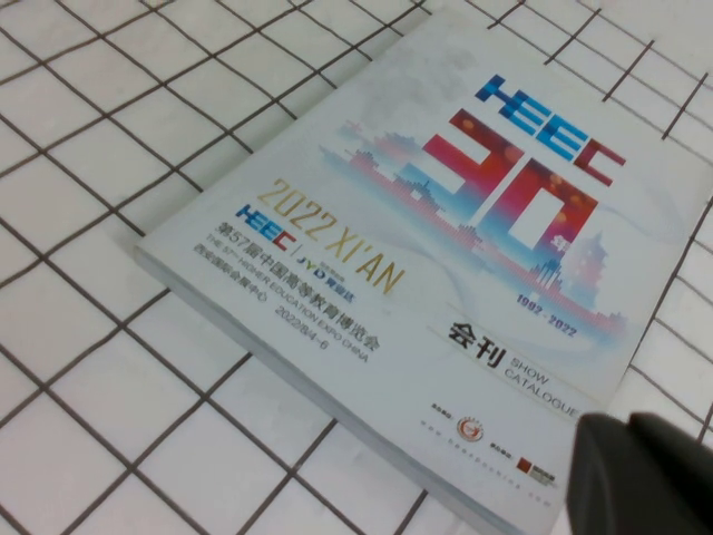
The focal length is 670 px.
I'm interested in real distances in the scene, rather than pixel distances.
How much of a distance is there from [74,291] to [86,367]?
38 millimetres

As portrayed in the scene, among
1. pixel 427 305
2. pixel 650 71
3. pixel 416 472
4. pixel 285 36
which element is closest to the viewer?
pixel 416 472

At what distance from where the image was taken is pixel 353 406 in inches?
11.15

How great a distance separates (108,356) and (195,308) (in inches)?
1.66

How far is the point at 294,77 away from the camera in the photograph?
0.41 m

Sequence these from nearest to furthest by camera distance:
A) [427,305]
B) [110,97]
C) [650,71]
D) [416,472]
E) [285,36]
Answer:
1. [416,472]
2. [427,305]
3. [110,97]
4. [285,36]
5. [650,71]

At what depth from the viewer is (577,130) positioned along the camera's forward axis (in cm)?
42.4

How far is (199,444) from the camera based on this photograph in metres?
0.27

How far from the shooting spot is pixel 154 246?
30.2 centimetres

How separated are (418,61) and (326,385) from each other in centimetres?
23.4

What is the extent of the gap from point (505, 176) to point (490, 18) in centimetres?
17.5

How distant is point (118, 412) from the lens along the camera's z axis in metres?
0.27

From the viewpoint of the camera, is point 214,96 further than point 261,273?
Yes

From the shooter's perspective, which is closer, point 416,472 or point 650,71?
point 416,472

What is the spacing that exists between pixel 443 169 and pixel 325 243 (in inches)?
3.63

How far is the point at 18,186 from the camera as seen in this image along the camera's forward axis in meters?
0.32

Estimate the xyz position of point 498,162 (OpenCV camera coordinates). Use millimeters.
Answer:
(86, -72, 389)

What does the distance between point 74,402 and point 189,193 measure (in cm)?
12.1

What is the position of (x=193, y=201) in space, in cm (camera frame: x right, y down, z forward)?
(-7.6, -4.1, 32.2)

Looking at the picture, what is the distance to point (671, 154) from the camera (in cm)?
45.6

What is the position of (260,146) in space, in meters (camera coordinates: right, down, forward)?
(-0.050, -0.077, 0.369)

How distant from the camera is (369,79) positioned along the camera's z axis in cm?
40.2

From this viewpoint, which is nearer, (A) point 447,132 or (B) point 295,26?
(A) point 447,132
